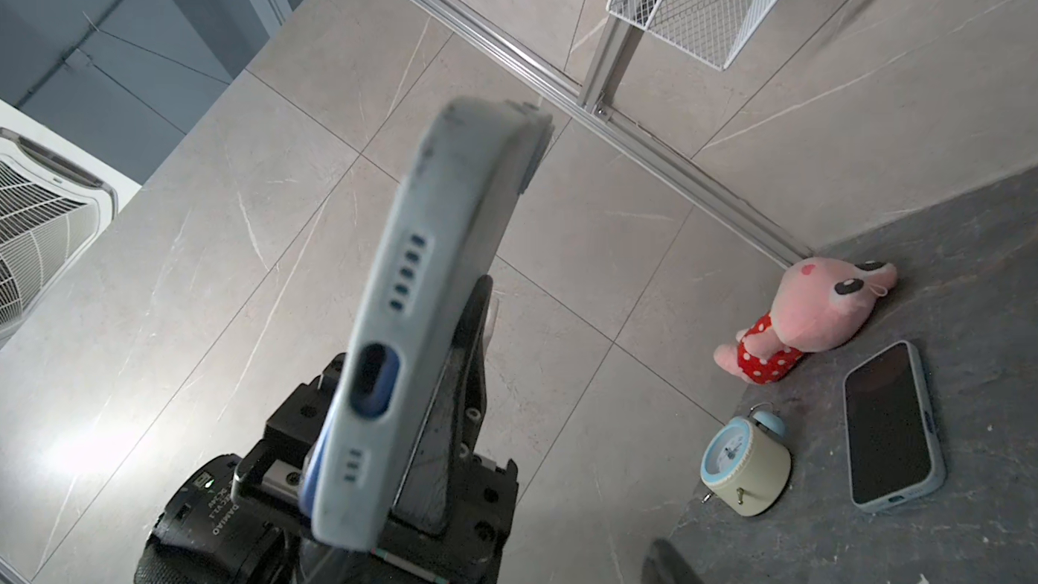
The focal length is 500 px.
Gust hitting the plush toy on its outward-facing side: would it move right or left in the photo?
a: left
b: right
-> a
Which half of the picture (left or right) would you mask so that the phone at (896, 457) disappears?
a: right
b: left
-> a
